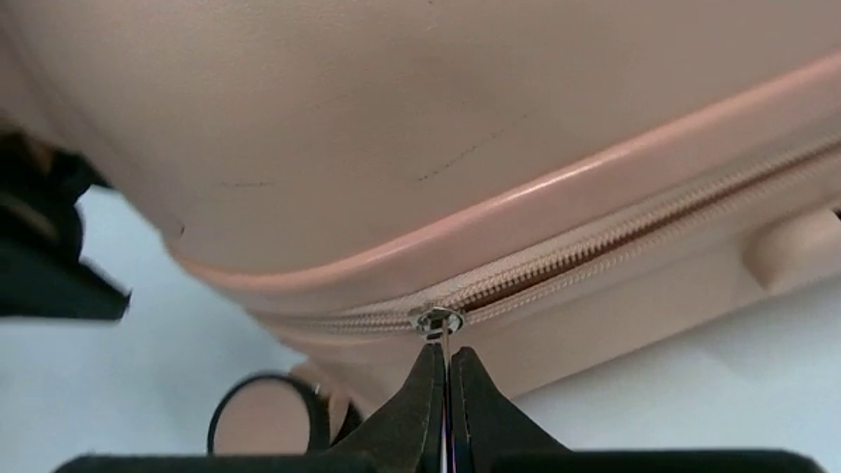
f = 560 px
Should a hand pushing the peach foot stub toward the gripper rest on its right side, camera's view?
A: yes
B: no
A
Is a small rightward camera yaw a good way to centre the peach foot stub?
A: no
B: yes
B
